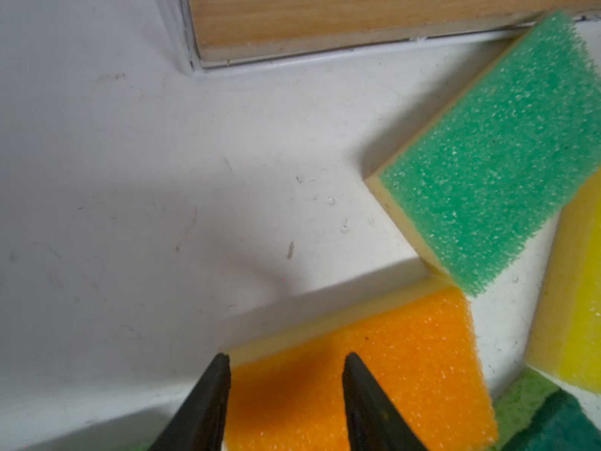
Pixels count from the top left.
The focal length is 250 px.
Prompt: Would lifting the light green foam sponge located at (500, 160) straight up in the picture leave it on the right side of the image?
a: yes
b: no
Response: a

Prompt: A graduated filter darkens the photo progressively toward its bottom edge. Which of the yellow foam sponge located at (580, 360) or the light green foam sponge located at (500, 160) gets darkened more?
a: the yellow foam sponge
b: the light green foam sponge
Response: a

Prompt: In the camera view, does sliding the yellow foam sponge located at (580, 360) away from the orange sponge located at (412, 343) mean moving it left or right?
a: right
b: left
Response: a

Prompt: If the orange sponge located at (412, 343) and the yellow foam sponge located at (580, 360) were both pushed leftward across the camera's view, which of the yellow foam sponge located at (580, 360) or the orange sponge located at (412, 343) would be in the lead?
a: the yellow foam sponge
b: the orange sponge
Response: b

